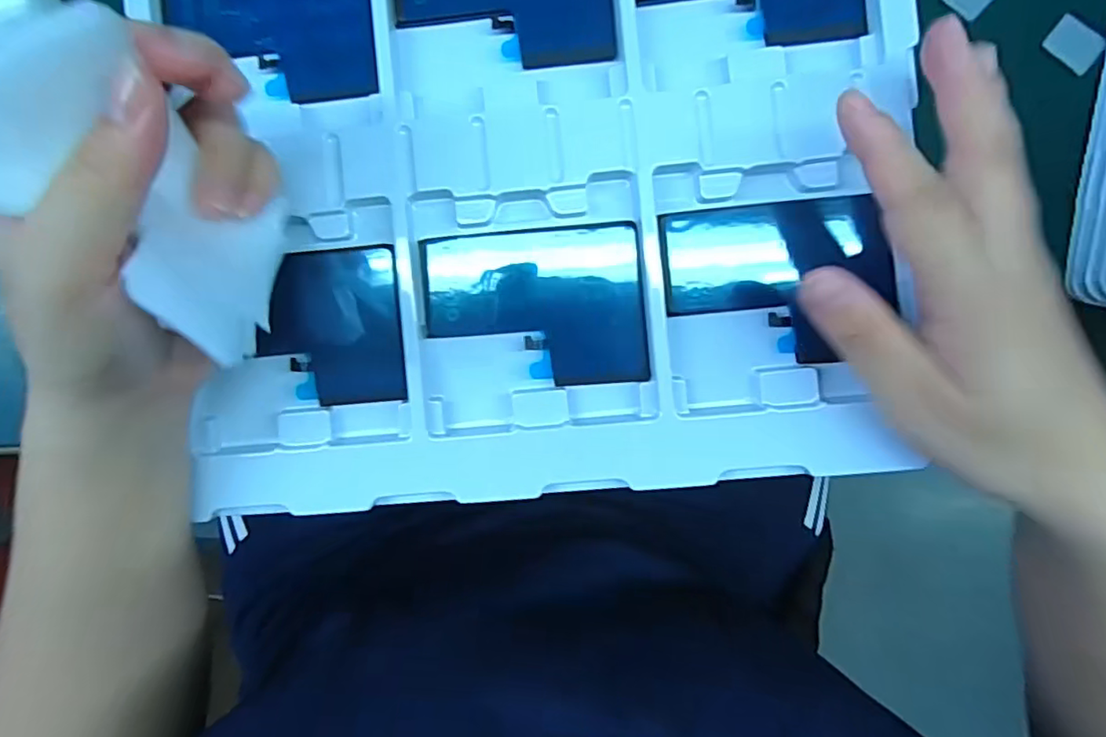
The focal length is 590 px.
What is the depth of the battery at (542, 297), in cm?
24.3
